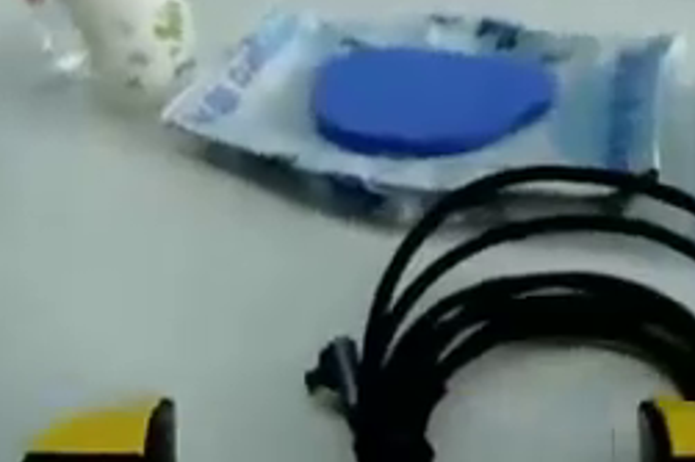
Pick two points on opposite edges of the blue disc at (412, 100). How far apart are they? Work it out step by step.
Actual size: about 10.0 cm
Edges: (311, 100), (552, 100)
Size in the image = 552 - 311 = 241 px
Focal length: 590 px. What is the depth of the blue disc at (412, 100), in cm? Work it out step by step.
Distance = focal length * actual size / size in the image = 590 * 10.0 / 241 = 24.5 cm
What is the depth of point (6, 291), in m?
0.205
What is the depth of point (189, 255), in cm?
20.6
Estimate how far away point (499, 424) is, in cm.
13.7
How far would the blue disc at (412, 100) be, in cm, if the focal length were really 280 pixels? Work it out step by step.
Distance = focal length * actual size / size in the image = 280 * 10.0 / 241 = 11.6 cm
